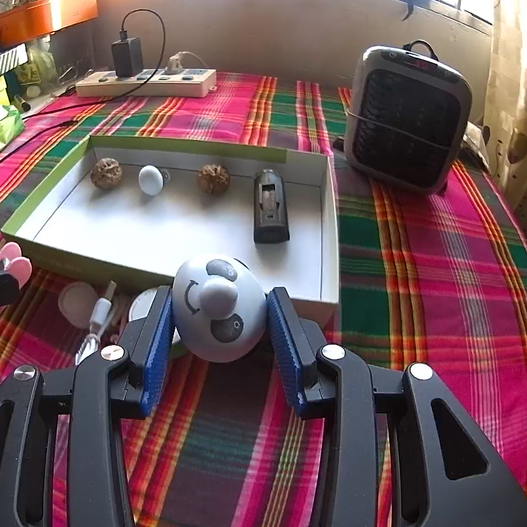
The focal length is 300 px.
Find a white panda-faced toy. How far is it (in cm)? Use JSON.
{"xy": [219, 305], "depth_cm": 10.3}
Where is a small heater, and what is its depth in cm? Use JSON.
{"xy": [409, 111], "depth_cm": 21.3}
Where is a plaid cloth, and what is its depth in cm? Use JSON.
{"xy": [442, 283], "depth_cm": 18.6}
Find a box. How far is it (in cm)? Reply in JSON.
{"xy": [132, 238], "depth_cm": 23.0}
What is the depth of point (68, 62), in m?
0.548
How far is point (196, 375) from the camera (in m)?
0.156
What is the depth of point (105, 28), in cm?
57.1
